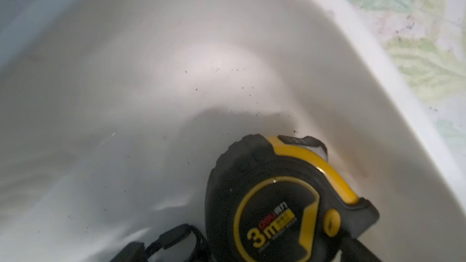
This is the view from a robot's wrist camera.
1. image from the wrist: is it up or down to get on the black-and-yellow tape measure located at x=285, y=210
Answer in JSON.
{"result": "up"}
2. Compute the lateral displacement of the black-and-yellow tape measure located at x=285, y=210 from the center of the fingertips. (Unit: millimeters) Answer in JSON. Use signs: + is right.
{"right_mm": 17}
